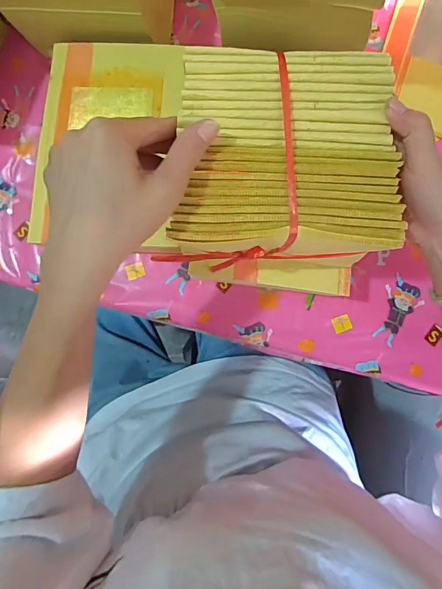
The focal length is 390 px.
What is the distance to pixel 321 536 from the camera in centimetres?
28.2

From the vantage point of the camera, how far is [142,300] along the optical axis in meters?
0.47

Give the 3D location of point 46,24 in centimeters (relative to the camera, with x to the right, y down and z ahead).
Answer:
(-19.8, -30.6, 39.5)

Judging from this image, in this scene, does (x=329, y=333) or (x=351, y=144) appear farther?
(x=329, y=333)

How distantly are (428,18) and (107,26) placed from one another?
421 mm

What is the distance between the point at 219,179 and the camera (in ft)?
0.86

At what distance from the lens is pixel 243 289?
1.528 feet

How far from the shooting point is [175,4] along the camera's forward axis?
45.3 cm

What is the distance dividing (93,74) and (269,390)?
47.4 cm

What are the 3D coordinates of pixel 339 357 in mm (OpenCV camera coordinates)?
(138, 65, 469)

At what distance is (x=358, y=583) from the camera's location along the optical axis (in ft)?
0.84

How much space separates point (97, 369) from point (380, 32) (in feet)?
2.16

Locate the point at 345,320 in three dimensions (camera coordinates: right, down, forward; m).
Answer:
(0.146, 0.024, 0.464)

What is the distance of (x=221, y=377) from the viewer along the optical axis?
24.26 inches

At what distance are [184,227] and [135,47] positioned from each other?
287 mm

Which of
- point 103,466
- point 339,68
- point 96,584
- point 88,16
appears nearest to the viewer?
point 339,68

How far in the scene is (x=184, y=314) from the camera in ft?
1.54

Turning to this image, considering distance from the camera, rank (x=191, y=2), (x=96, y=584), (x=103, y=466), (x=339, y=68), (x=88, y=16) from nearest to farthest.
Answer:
(x=339, y=68), (x=96, y=584), (x=88, y=16), (x=191, y=2), (x=103, y=466)

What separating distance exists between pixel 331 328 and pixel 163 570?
10.97 inches

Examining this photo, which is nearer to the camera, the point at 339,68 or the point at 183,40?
the point at 339,68

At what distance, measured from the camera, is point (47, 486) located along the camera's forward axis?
32.4 centimetres

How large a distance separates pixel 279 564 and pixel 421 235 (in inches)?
9.40
